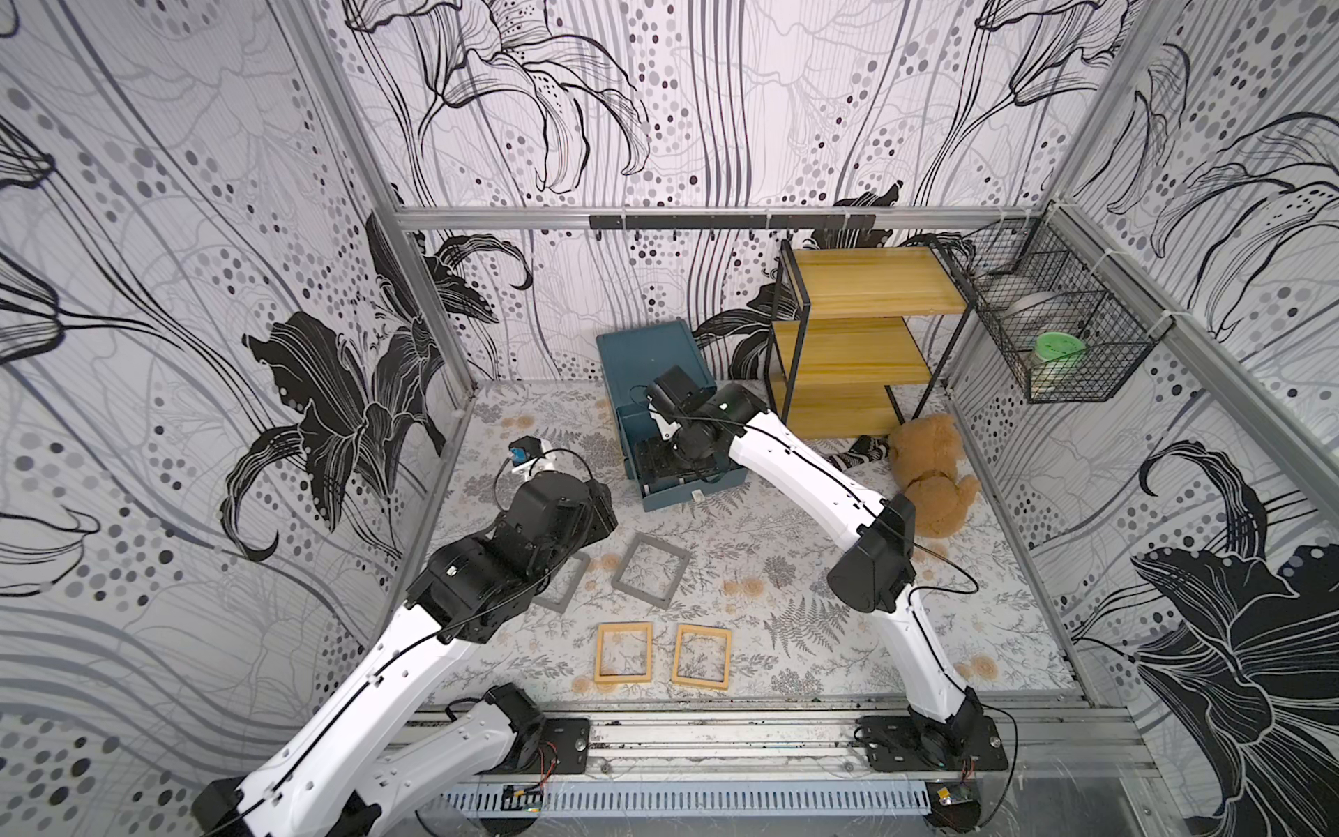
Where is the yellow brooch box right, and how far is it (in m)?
(703, 654), 0.840 m
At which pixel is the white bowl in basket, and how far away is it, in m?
(1021, 304), 0.834 m
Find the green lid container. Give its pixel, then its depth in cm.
(1051, 344), 80.9 cm
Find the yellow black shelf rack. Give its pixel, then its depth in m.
(860, 339), 1.082 m
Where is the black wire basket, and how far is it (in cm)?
(1061, 310), 80.2 cm
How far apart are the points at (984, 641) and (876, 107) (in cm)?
88.9
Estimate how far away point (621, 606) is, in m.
0.892
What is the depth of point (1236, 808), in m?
0.627
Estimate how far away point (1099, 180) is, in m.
0.840
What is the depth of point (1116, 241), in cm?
80.0
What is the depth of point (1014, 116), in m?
0.831
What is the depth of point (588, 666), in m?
0.829
